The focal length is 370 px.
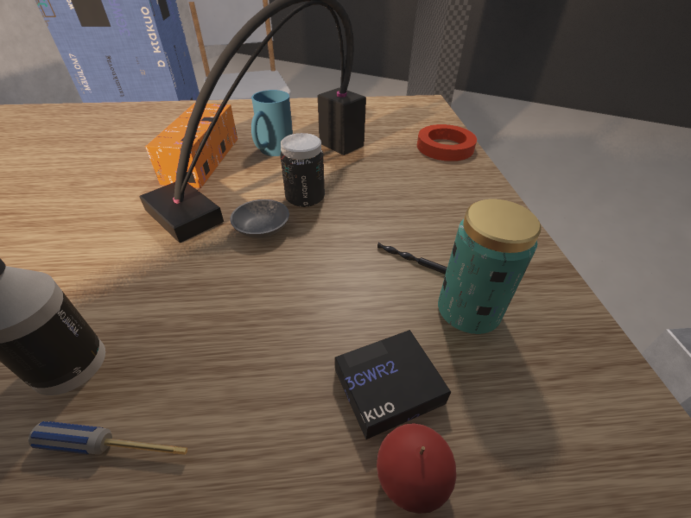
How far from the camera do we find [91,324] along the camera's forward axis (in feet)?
1.38

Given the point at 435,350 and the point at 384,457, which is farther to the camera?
the point at 435,350

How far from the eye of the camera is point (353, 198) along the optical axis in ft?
2.01

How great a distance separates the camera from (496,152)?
2.47m

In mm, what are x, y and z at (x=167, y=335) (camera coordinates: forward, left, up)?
(411, 200, -86)

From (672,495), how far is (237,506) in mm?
355

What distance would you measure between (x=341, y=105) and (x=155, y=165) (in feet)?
1.10

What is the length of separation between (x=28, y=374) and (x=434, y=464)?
360 millimetres

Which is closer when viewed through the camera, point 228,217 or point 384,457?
point 384,457

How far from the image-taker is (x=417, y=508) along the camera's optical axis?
0.26 meters

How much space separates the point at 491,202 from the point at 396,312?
0.540 feet

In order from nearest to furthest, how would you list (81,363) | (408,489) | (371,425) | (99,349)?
(408,489)
(371,425)
(81,363)
(99,349)

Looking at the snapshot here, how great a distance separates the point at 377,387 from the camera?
34.0 cm

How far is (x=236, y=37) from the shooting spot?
488 millimetres

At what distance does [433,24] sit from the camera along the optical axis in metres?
1.69

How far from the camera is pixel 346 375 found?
34.8 centimetres

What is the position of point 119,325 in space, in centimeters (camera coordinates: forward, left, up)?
(42.0, 25.9, -7.7)

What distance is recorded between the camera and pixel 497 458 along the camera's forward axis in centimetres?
32.1

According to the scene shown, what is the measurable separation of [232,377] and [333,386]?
0.340 feet

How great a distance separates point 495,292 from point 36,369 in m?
0.43

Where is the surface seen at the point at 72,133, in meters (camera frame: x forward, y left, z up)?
(0.784, 0.584, 0.269)

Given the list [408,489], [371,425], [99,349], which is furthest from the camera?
[99,349]
